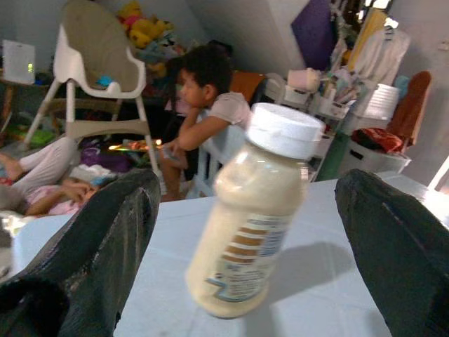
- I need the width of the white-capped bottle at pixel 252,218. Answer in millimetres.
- 48 millimetres
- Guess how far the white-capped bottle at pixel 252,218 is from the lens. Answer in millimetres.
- 159 millimetres
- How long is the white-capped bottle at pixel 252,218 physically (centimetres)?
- 14.4 centimetres
